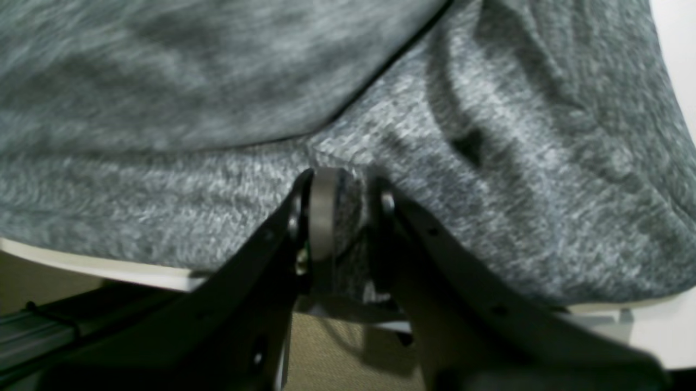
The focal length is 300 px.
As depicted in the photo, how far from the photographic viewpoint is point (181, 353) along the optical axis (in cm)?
4.6

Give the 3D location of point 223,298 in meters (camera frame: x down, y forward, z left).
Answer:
(0.020, 0.059, 0.025)

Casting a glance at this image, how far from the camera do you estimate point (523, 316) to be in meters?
0.053

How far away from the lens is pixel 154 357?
45mm

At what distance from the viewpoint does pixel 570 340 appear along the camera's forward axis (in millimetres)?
48

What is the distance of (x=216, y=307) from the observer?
0.057 m

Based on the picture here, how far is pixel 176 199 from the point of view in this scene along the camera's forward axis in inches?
4.86

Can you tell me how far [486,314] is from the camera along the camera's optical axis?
0.054 m

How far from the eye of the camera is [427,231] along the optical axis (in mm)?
78

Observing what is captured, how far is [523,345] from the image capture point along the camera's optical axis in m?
0.047

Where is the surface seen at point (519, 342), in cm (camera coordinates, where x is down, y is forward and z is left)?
(2.4, 4.8, -2.7)
